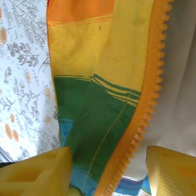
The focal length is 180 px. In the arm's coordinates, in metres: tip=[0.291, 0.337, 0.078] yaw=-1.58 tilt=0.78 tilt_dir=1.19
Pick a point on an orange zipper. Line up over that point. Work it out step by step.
Orange zipper: at (150, 84)
Spot straight below the gripper: (109, 155)
Gap right in the picture ~ 0.016 m
Gap up in the picture ~ 0.037 m
Picture right, in the arm's axes = (cos(yaw), sin(yaw)) = (cos(-1.58), sin(-1.58)) = (-0.009, -1.000)
Picture up, in the arm's axes = (-sin(yaw), cos(yaw)) = (1.000, -0.009)
Move = gap right * picture right + gap up * picture up = 0.016 * (-0.009, -1.000) + 0.037 * (1.000, -0.009) = (0.037, -0.016) m
Target = tip + move = (0.291, 0.337) + (0.037, -0.016) = (0.328, 0.321) m
Distance to move = sqrt(0.037**2 + (-0.016)**2) = 0.040 m
Already lined up (within 0.02 m)? 0.040 >= 0.02, so no
